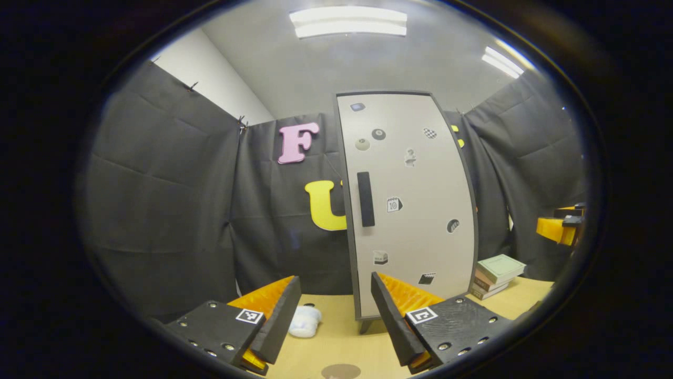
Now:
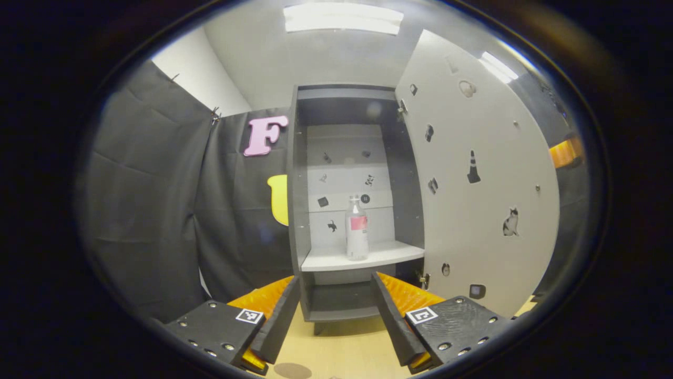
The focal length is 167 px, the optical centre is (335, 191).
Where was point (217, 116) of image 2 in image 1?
[244, 125]
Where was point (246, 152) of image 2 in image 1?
[280, 160]
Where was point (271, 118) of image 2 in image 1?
[301, 125]
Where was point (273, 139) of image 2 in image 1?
[306, 146]
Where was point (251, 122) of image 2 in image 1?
[281, 130]
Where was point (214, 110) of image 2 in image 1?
[240, 119]
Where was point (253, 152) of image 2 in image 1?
[287, 159]
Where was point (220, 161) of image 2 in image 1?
[254, 169]
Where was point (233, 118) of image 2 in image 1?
[262, 126]
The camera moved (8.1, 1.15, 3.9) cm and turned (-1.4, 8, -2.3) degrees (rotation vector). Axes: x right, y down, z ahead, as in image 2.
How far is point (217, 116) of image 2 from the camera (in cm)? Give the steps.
Match in image 1: (244, 125)
Lens distortion: too large to triangulate
Estimated depth ≈ 106.7 cm
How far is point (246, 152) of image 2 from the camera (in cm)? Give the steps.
Match in image 1: (280, 160)
Lens distortion: too large to triangulate
Estimated depth ≈ 97.5 cm
